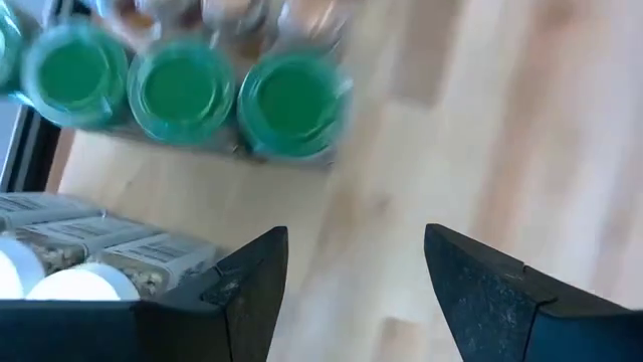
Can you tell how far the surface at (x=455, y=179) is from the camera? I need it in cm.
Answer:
Looks like 27.1 cm.
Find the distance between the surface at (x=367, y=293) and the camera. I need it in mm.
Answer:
Roughly 272 mm.
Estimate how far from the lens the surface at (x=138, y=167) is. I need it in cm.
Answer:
Roughly 23.3 cm.
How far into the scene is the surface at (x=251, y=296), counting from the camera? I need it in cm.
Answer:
Around 7.1 cm.
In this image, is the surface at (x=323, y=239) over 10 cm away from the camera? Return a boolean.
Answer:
True
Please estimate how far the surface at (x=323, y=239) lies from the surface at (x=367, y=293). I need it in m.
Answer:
Roughly 0.058 m in a straight line.
